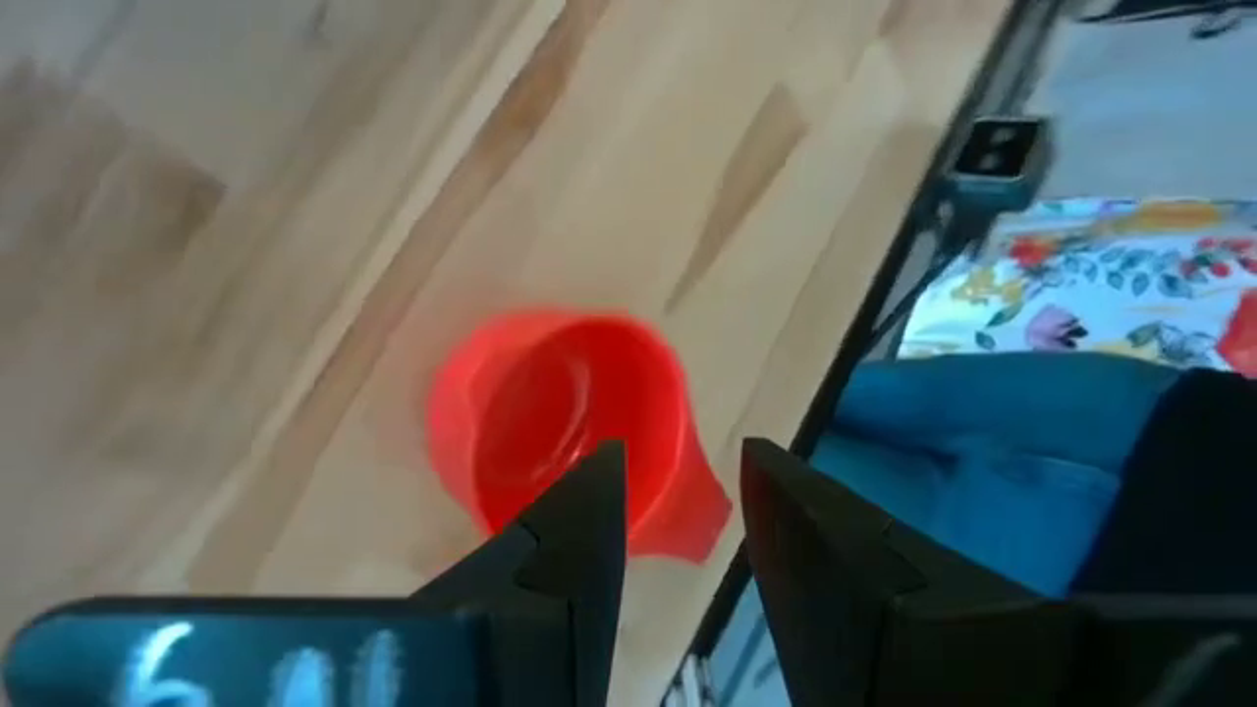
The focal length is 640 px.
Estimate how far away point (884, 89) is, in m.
0.332
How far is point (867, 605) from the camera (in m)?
0.062
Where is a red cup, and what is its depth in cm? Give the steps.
Position in the image: (560, 381)
Edge pixels: (426, 402), (699, 447)
Apparent size = √((699 − 426)² + (447 − 402)²) = 277 px
Actual size ≈ 9.2 cm
Depth = focal length × actual size ÷ apparent size = 640 × 9.2 ÷ 277 = 21.3 cm
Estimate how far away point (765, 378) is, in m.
0.317
